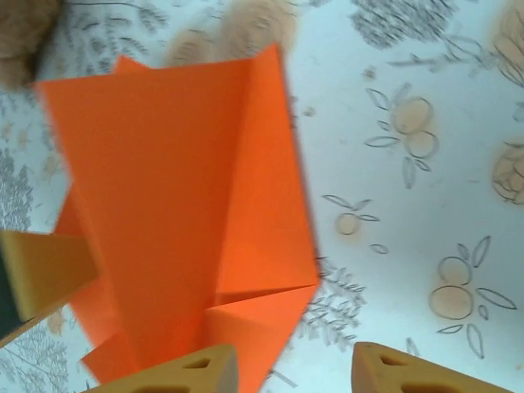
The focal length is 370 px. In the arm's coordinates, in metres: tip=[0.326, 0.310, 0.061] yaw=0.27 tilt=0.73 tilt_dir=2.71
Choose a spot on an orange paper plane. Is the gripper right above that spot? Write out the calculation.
Orange paper plane: pixel (185, 201)
Where the gripper would land: (369, 320)
Offset right in the image ~ -0.068 m
Offset up in the image ~ 0.044 m
Image right, in the arm's axes = (cos(yaw), sin(yaw)) = (cos(0.27), sin(0.27)) = (0.964, 0.267)
Image up, in the arm's axes = (-sin(yaw), cos(yaw)) = (-0.267, 0.964)
Move = offset right * image right + offset up * image up = -0.068 * (0.964, 0.267) + 0.044 * (-0.267, 0.964) = (-0.077, 0.024) m
Goal = tip + move = (0.326, 0.310) + (-0.077, 0.024) = (0.249, 0.334) m
Length of the move = sqrt((-0.077)**2 + 0.024**2) = 0.081 m
Lined up (within 0.02 m)? 0.081 >= 0.02, so no
